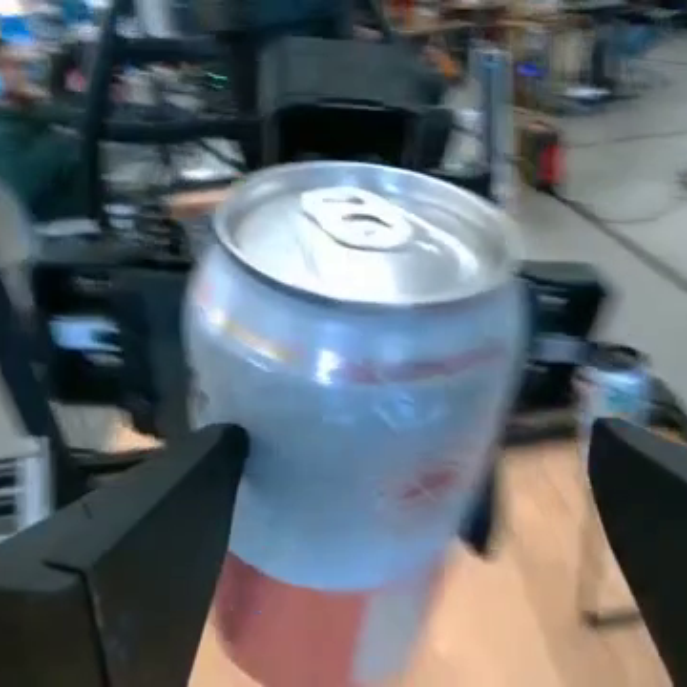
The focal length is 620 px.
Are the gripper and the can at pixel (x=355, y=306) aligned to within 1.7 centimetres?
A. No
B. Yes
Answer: A. No
